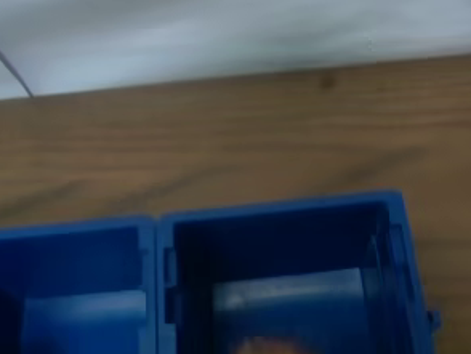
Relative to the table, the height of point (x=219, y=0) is 8.2 centimetres.
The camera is 27.5 centimetres above the table.
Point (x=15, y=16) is 8.2 centimetres above the table.
